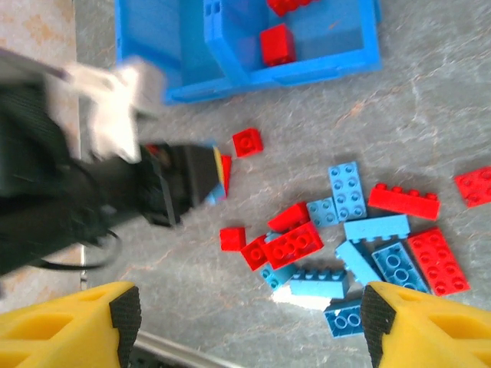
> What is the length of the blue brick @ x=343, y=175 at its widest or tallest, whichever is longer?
2.5 in
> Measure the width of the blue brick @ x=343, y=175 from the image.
1.2 in
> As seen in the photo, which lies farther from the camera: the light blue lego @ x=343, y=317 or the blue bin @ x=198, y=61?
the blue bin
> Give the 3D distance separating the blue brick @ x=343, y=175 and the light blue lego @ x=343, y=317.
6.4 in
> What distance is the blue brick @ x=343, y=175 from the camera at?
13.4 in
